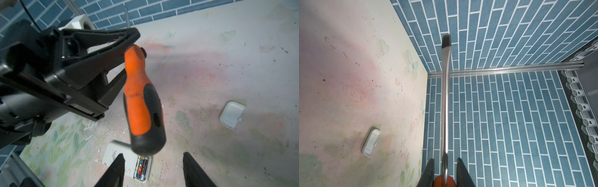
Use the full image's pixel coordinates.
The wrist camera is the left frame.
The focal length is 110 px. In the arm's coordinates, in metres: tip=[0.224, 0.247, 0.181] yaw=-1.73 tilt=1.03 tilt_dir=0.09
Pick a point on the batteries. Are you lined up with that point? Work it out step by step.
Batteries: at (142, 167)
Where the gripper would land if lowered vertically: (150, 158)
Error right in the image ≈ -0.084 m
Error up in the image ≈ -0.012 m
Image right, in the arm's axes = (cos(yaw), sin(yaw)) = (cos(-1.73), sin(-1.73)) = (-0.159, -0.987)
Image up, in the arm's axes = (-sin(yaw), cos(yaw)) = (0.987, -0.159)
Move = error right · image right + error up · image up = -0.084 · (-0.159, -0.987) + (-0.012) · (0.987, -0.159) = (0.002, 0.085) m
Target = tip + move = (0.224, 0.247) + (0.002, 0.085) = (0.226, 0.332) m
Distance to move = √(0.002² + 0.085²) = 0.085 m
Lined up (within 0.02 m)? 0.085 ≥ 0.02, so no
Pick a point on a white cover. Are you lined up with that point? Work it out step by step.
White cover: at (232, 115)
Where the gripper would land if lowered vertically: (150, 158)
Error right in the image ≈ 0.122 m
Error up in the image ≈ 0.079 m
Image right, in the arm's axes = (cos(yaw), sin(yaw)) = (cos(-1.73), sin(-1.73)) = (-0.159, -0.987)
Image up, in the arm's axes = (-sin(yaw), cos(yaw)) = (0.987, -0.159)
Move = error right · image right + error up · image up = 0.122 · (-0.159, -0.987) + 0.079 · (0.987, -0.159) = (0.059, -0.133) m
Target = tip + move = (0.224, 0.247) + (0.059, -0.133) = (0.283, 0.114) m
Distance to move = √(0.059² + (-0.133)²) = 0.145 m
Lined up (within 0.02 m)? 0.145 ≥ 0.02, so no
